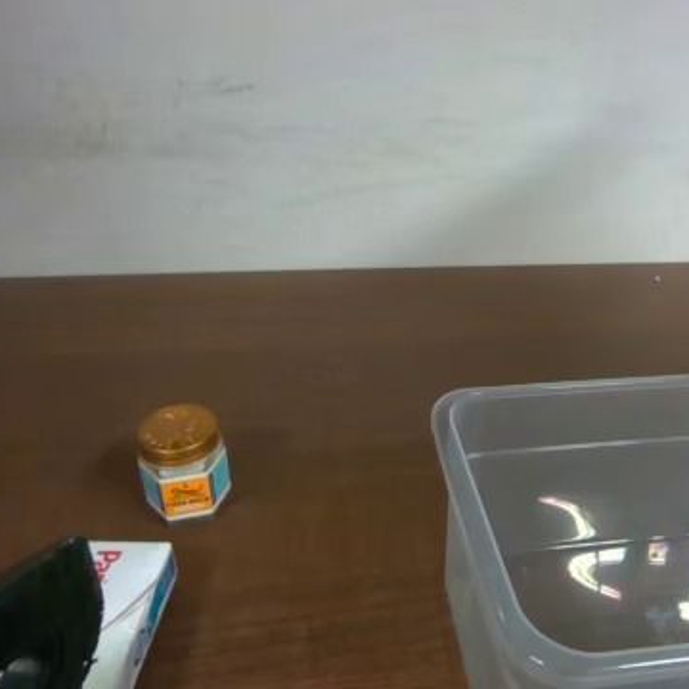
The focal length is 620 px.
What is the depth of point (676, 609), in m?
0.288
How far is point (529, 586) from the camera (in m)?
0.296
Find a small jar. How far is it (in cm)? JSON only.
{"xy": [184, 460], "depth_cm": 30.4}
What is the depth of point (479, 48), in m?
0.550
